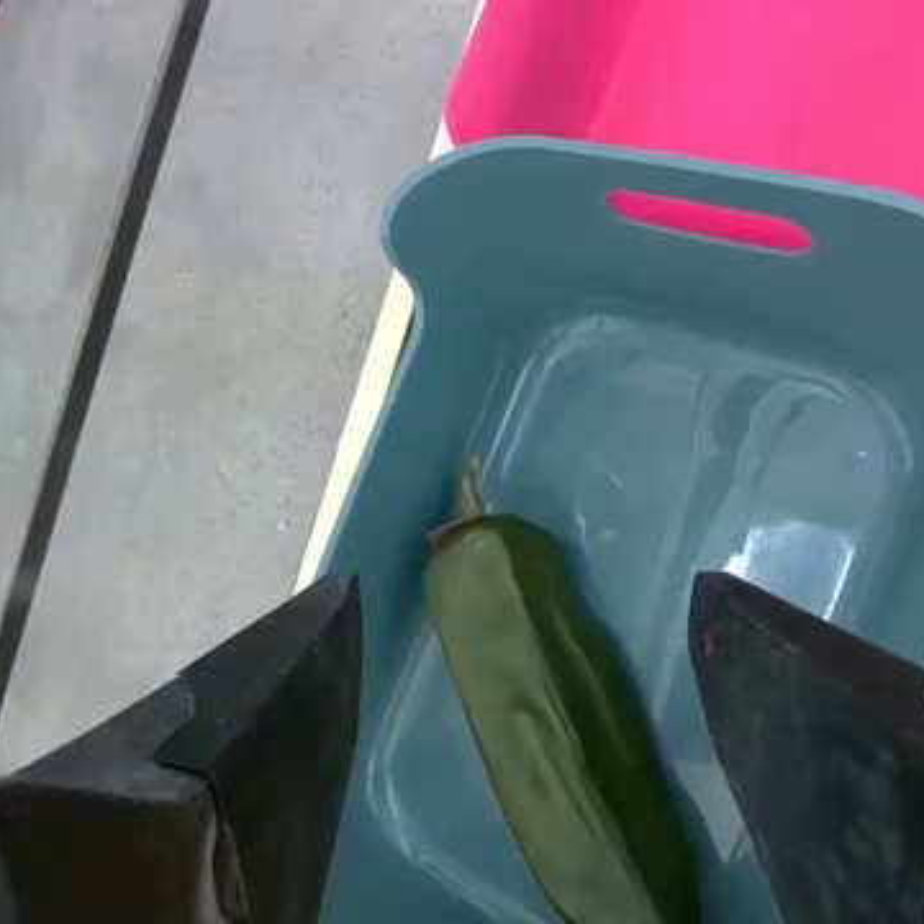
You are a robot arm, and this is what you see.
What two moves in the plane at right angles to the fingers would put the TCP in line with the pepper?

0.016 m to the right and 0.072 m down, roughly.

What lateral offset separates the teal basket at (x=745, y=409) from the gripper's fingertips?

0.071 m to the right, approximately.

how far ahead of the gripper tips is the pepper along its axis

Roughly 0.080 m ahead of the tips.

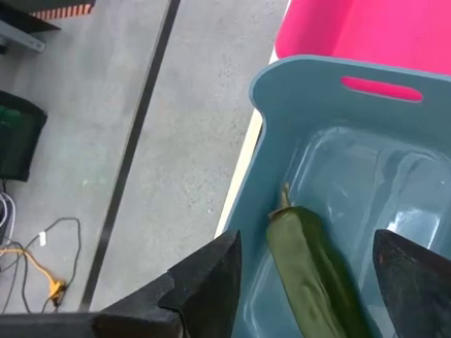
What two moves in the plane at right angles to the fingers would put the TCP in line with the pepper?

0.016 m to the right and 0.072 m down, roughly.

What lateral offset separates the teal basket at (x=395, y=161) from the gripper's fingertips?

0.071 m to the right, approximately.

how far ahead of the gripper tips is the pepper along its axis

Roughly 0.080 m ahead of the tips.

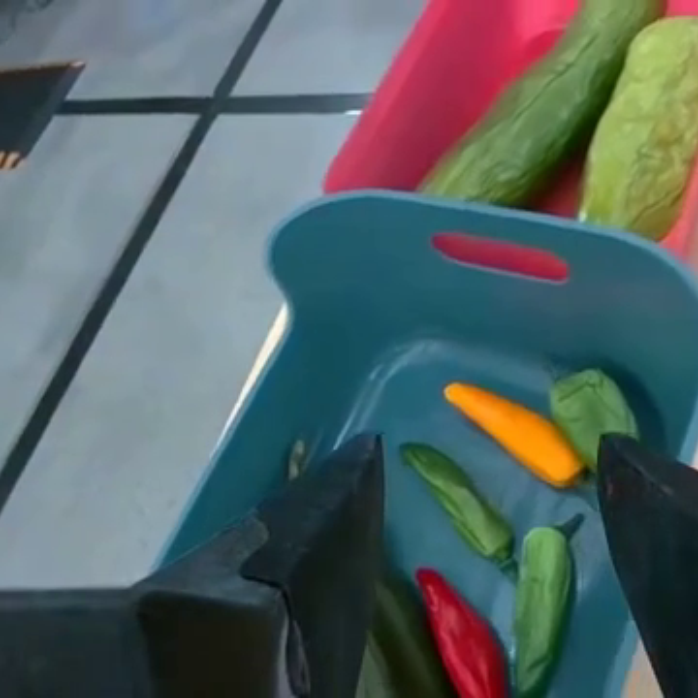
how far ahead of the gripper tips is the red basket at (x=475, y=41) along its axis

Roughly 0.224 m ahead of the tips.

